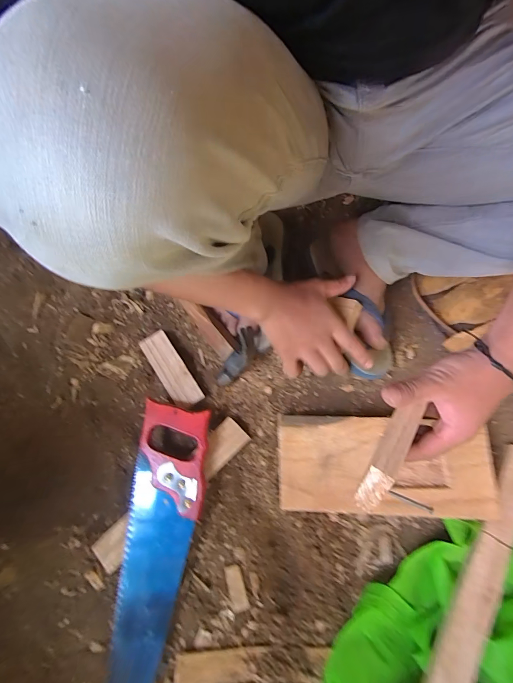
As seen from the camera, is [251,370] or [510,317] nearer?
[510,317]

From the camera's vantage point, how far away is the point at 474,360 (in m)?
0.277

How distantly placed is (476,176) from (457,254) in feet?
0.302

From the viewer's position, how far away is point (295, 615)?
40.8 centimetres

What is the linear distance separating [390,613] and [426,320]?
1.348 feet

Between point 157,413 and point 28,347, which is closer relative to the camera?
point 157,413

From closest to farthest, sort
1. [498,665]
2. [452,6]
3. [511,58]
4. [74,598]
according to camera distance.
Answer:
[452,6], [511,58], [498,665], [74,598]

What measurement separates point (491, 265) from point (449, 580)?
383 millimetres

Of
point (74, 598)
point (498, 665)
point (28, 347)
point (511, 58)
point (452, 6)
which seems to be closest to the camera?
point (452, 6)

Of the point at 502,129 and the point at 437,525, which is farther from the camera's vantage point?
the point at 437,525

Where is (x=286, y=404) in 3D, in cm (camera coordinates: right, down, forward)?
(4.6, 9.5, 49.7)

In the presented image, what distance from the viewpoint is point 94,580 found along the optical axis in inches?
16.17

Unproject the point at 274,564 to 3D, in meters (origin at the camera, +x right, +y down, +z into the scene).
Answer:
(0.025, 0.298, 0.438)

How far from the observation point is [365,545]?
1.434 ft

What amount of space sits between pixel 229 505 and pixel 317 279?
1.071 ft

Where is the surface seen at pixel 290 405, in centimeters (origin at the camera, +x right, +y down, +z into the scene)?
(5.2, 9.7, 49.7)

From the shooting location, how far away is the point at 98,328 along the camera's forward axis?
0.505 meters

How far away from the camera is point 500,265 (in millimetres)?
362

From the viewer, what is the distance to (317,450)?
422mm

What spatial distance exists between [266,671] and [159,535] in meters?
0.204

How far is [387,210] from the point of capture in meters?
0.438

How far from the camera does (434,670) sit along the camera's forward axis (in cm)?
36.4

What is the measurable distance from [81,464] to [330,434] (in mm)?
344
